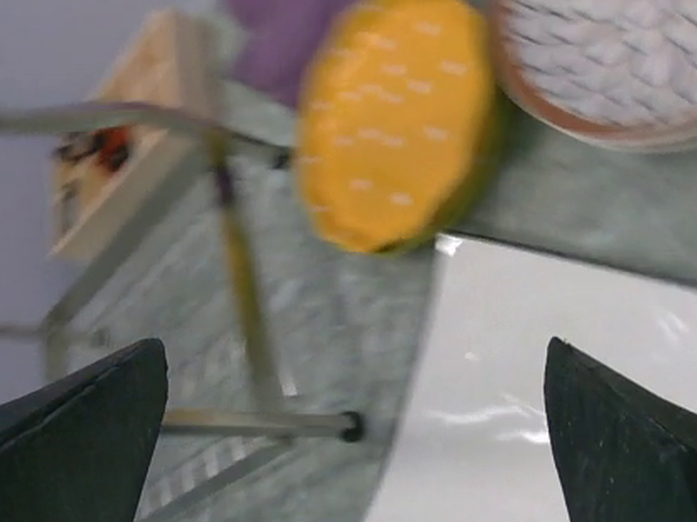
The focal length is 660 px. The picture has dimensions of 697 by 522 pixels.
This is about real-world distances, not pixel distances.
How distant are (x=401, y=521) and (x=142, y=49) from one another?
2.005 ft

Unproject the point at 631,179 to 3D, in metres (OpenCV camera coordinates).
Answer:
(0.159, -0.046, 0.364)

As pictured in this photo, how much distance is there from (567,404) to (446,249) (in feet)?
1.01

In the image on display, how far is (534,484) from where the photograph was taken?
0.37m

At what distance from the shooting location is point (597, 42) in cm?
37.1

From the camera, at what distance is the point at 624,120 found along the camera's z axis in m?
0.34

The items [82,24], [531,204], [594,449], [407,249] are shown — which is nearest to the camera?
[594,449]

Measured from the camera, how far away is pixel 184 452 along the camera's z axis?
0.65 m

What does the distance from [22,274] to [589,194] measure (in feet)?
2.67

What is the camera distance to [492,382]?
403mm

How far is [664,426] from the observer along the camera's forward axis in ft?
0.30

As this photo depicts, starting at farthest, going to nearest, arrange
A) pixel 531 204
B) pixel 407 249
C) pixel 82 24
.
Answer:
pixel 82 24
pixel 407 249
pixel 531 204

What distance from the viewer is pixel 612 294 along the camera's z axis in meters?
0.36

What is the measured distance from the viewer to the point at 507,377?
39.7 centimetres

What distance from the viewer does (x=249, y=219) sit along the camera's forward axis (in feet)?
2.08

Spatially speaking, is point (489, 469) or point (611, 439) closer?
point (611, 439)

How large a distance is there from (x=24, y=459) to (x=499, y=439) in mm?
338

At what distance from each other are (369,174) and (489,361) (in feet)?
0.55

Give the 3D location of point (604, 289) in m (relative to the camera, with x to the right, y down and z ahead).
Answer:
(0.143, 0.016, 0.361)

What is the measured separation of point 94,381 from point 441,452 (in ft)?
1.07

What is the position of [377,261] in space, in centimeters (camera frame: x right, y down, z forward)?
(2.3, 0.0, 49.9)

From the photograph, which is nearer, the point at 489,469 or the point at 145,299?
the point at 489,469

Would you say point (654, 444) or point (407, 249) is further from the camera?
point (407, 249)
